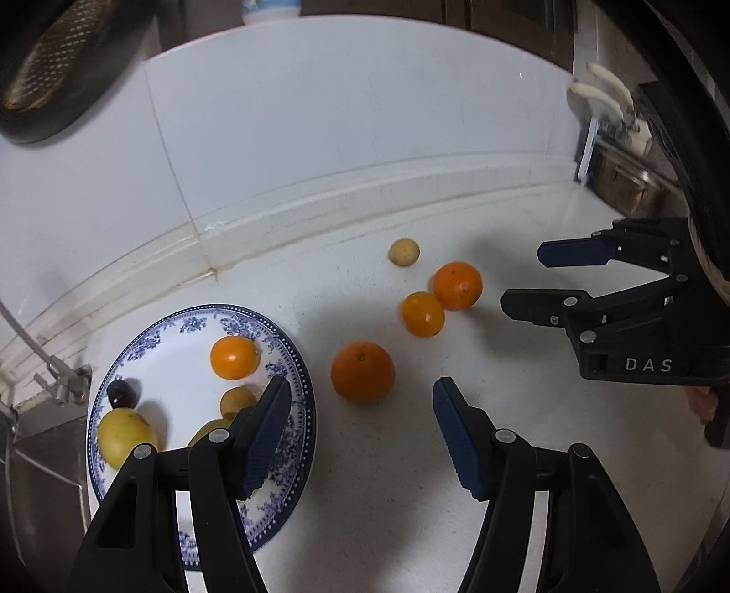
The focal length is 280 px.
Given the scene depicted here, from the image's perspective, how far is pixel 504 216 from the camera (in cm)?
32.8

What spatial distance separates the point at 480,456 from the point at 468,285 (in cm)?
15.7

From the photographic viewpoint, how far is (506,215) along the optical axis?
12.97 inches

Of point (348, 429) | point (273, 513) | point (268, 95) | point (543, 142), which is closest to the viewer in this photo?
point (273, 513)

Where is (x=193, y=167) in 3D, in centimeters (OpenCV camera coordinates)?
(-16.1, -13.6, 20.8)

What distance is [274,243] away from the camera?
0.293m

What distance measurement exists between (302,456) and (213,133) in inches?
10.73

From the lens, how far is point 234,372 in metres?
0.175

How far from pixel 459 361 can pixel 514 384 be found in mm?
46

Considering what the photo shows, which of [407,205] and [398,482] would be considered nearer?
[398,482]

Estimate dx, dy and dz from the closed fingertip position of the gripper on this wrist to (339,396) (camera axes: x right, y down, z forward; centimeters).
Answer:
(-1.5, 2.4, 5.0)

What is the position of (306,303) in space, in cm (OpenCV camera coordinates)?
(-4.8, -0.5, 24.0)

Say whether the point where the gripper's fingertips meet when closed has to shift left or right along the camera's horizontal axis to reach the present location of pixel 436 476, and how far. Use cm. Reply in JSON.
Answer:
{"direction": "right", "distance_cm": 4.4}

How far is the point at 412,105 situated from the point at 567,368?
0.308m

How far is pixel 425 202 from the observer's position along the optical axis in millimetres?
341

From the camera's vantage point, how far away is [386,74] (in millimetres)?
217

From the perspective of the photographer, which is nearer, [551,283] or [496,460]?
[496,460]

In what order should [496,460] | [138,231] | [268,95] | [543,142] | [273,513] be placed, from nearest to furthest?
1. [496,460]
2. [273,513]
3. [268,95]
4. [138,231]
5. [543,142]

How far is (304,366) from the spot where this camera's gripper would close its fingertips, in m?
0.063

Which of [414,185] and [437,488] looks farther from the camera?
[414,185]

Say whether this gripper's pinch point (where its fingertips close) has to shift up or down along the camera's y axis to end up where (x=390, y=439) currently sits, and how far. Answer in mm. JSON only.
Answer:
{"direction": "down", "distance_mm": 45}

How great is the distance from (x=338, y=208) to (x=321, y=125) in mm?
97

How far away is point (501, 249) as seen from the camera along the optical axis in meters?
0.279

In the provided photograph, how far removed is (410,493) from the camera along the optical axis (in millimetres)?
134

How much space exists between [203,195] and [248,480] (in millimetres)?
267

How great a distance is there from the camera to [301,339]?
0.214 m

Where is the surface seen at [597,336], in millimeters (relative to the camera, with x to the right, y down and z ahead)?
(86, 10, 75)
